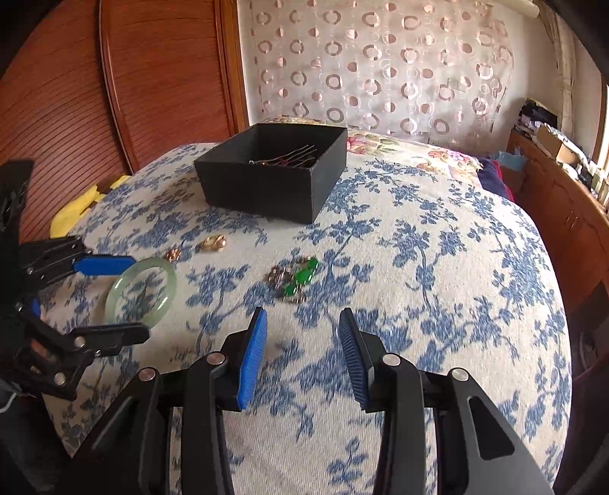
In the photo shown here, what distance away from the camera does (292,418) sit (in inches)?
4.15

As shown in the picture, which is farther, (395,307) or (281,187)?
(281,187)

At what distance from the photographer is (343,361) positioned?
5.00 inches

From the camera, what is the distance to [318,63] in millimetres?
1486

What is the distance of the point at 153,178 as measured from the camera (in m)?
0.33

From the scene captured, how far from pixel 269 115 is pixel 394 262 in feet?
7.68

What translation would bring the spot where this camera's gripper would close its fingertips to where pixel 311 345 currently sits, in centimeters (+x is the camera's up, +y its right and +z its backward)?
(-1.7, 0.3, -0.6)

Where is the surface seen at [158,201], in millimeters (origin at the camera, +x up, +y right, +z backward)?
(74, -196, -267)

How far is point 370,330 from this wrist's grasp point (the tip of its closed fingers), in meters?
0.04

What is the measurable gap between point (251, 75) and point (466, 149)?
2084mm

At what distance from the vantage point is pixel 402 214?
0.22 m

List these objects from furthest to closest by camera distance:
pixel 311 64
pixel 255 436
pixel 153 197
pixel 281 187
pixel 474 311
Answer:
pixel 311 64 → pixel 153 197 → pixel 281 187 → pixel 474 311 → pixel 255 436

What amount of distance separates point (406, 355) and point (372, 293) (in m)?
0.05

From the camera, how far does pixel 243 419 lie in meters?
0.10

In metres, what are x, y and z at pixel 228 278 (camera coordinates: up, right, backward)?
(-0.016, -0.058, -0.174)

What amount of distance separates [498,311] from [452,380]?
127mm

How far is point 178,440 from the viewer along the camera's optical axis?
0.09 meters

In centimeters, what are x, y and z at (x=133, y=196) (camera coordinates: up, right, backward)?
(9.7, -27.2, -29.2)

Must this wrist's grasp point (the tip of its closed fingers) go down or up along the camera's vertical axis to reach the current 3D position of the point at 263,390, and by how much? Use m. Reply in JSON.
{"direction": "down", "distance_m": 0.040}

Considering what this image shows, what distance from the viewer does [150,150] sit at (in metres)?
0.78

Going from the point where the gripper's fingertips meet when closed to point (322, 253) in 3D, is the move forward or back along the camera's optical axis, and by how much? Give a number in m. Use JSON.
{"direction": "forward", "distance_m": 0.058}

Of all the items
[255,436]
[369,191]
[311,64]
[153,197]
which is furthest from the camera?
[311,64]

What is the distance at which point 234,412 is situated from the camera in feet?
0.35

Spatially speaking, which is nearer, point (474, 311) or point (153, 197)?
point (474, 311)

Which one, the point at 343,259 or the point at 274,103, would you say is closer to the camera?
the point at 343,259

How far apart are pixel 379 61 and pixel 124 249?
2064 mm

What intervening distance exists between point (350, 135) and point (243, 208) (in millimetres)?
1168
